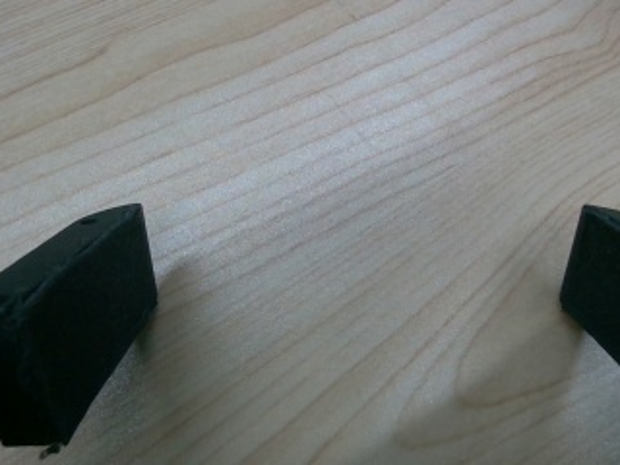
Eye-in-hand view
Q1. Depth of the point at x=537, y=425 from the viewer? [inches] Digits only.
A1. 3.3

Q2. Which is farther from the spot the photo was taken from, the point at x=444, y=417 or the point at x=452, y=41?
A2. point at x=452, y=41

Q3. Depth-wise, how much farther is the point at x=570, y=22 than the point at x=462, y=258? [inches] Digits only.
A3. 1.1

